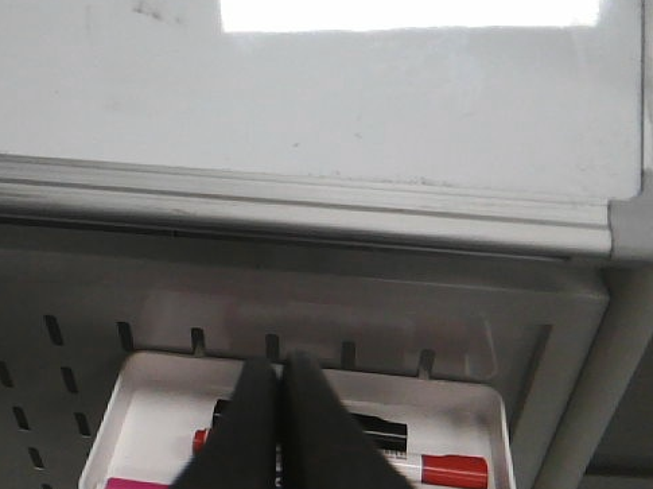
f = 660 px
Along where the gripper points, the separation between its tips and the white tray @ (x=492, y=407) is 8 inches.
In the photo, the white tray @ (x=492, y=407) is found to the right of the gripper.
